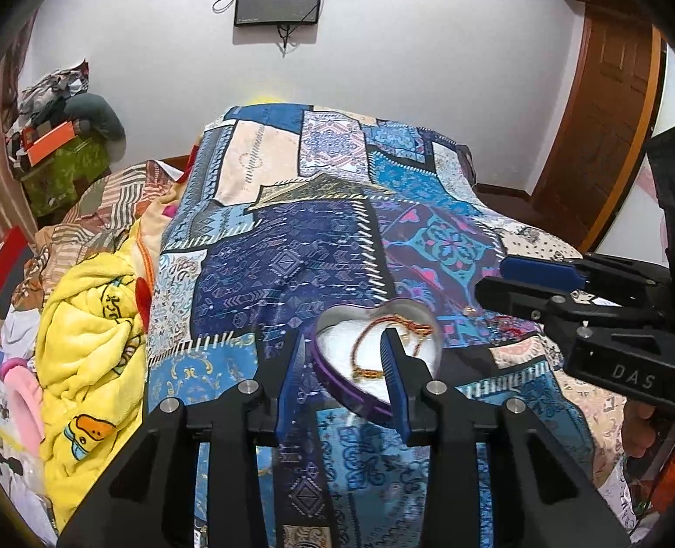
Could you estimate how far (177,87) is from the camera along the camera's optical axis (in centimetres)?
95.1

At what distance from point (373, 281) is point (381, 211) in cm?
10.9

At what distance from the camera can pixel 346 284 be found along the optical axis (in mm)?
260

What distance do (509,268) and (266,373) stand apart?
150 millimetres

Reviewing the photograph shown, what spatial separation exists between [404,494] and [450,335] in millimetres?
154

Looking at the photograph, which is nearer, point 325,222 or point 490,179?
point 325,222

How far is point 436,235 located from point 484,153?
1.763 metres

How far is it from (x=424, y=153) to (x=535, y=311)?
72.7cm

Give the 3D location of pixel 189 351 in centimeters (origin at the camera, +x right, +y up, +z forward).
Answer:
(-14.9, -7.8, 23.4)

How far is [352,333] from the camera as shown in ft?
0.659

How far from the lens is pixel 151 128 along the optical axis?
1.059 meters

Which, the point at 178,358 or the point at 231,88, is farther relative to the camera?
the point at 231,88

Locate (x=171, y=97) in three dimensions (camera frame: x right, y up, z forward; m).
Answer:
(-0.877, 0.918, 0.981)

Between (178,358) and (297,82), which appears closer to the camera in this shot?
(178,358)

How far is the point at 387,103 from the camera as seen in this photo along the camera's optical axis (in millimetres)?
1267

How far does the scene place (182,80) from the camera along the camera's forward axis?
935 millimetres

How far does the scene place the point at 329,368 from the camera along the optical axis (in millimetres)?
168

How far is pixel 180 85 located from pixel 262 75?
0.443 meters

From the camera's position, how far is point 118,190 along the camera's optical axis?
25.95 inches

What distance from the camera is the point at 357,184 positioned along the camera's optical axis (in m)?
0.404

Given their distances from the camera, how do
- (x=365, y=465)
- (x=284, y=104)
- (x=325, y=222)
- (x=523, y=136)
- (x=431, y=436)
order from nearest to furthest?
(x=431, y=436), (x=365, y=465), (x=325, y=222), (x=284, y=104), (x=523, y=136)

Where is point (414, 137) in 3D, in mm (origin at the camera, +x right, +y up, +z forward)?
(232, 414, 716)

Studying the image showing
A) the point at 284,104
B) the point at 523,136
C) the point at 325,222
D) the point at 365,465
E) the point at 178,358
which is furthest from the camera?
the point at 523,136
